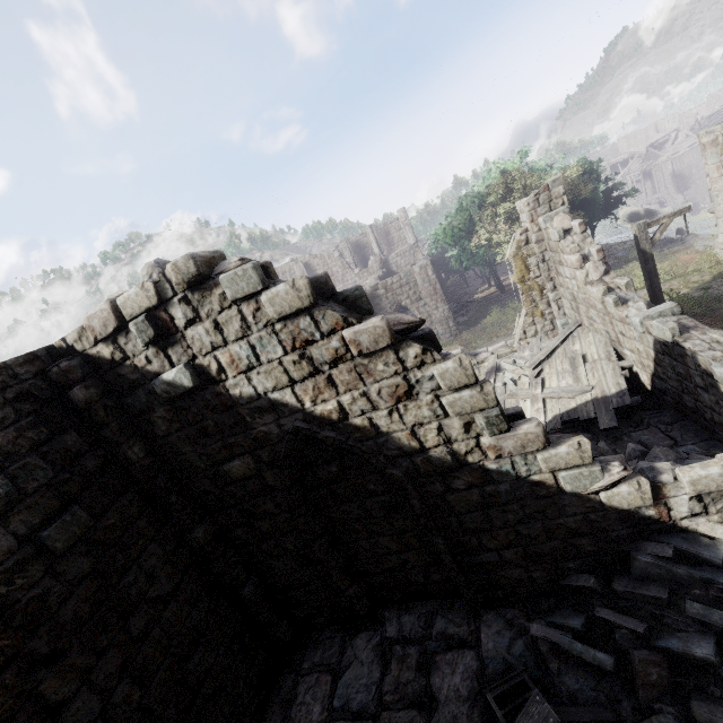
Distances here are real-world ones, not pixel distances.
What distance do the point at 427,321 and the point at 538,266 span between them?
1365 centimetres

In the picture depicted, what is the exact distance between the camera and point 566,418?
9.38m

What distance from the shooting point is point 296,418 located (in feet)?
17.2

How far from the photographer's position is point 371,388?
494cm

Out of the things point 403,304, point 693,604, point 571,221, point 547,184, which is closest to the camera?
point 693,604

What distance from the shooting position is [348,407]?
508cm

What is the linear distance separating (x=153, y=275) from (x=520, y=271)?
12040mm

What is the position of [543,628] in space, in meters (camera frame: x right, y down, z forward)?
(2.69, 3.94, 5.33)

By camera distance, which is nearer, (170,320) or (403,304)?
(170,320)

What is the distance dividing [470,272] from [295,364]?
67.3 meters

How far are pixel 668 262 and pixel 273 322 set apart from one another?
26184 mm

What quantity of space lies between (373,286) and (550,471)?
882 inches

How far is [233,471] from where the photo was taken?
575cm

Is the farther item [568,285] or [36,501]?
[568,285]

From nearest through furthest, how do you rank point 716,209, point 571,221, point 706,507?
point 706,507 → point 571,221 → point 716,209

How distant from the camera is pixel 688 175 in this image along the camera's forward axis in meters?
61.2

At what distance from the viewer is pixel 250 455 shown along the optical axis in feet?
18.4

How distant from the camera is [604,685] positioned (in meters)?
4.53

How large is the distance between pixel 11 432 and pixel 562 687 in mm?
7745

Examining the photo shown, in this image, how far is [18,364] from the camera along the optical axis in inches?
193

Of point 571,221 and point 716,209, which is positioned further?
point 716,209

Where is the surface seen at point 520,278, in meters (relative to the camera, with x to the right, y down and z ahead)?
(5.77, -3.02, 13.15)

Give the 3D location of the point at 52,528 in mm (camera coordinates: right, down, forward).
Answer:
(-3823, 2062, 4473)
